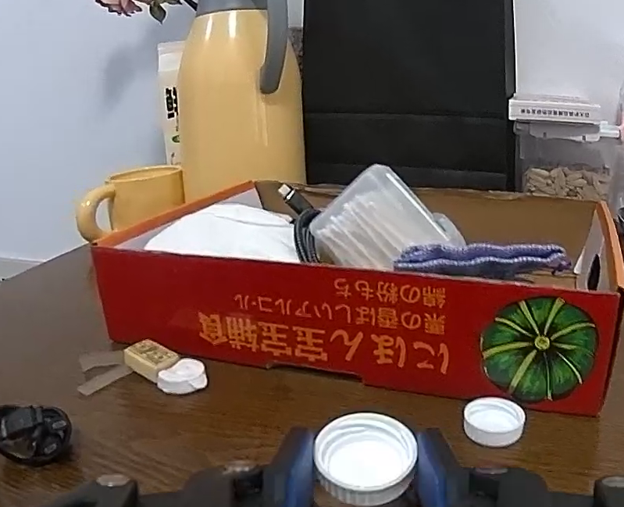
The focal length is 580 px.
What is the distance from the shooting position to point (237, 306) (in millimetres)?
338

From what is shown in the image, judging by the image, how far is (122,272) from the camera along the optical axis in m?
0.369

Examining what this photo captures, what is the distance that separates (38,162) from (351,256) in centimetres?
93.3

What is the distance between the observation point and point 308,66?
0.689 metres

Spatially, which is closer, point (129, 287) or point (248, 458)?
point (248, 458)

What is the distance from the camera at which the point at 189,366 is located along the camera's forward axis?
0.335 m

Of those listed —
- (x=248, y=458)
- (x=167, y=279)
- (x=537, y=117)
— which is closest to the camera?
(x=248, y=458)

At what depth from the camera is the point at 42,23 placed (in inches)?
38.37

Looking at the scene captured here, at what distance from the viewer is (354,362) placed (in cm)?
31.7

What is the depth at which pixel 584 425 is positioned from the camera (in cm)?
26.4

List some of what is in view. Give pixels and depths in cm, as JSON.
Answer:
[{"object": "box", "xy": [365, 336], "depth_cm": 30.8}, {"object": "cap", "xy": [366, 458], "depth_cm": 11.8}]

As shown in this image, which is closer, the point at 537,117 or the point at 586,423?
the point at 586,423

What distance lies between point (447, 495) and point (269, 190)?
1.606 feet

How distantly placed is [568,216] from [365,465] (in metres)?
0.404

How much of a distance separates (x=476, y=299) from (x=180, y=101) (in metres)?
0.455

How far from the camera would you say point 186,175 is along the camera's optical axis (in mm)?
639

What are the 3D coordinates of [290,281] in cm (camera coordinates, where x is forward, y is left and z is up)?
(31.6, 1.2, -1.5)

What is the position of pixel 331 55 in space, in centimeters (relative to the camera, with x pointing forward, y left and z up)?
(67.1, -2.0, 23.9)
